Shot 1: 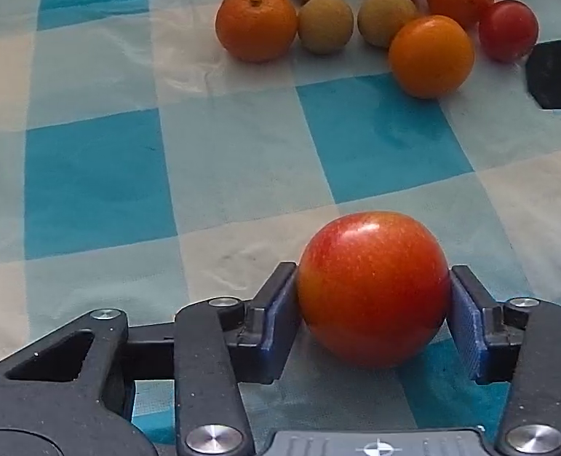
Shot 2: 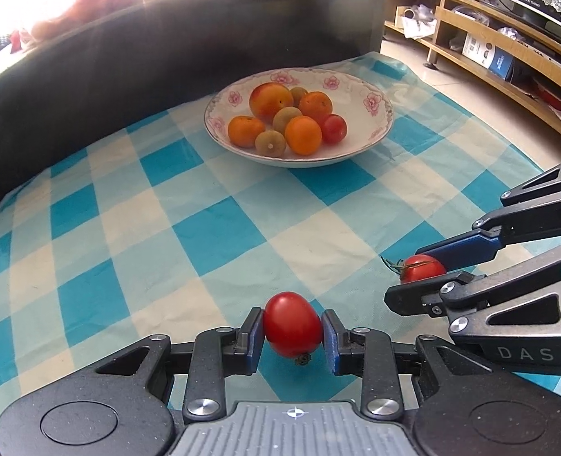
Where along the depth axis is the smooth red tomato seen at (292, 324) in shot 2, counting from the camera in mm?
137 millimeters.
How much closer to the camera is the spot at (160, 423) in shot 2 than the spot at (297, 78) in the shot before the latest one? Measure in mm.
170 millimeters.
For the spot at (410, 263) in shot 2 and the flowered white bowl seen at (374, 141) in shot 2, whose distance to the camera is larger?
The flowered white bowl seen at (374, 141) in shot 2.
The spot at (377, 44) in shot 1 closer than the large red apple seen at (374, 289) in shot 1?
No.
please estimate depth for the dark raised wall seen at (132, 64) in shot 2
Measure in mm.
282 millimeters.
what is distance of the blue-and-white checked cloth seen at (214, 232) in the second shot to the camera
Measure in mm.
230 millimeters.
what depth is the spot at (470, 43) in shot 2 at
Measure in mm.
905 millimeters.
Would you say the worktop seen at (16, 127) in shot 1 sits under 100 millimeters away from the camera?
No.
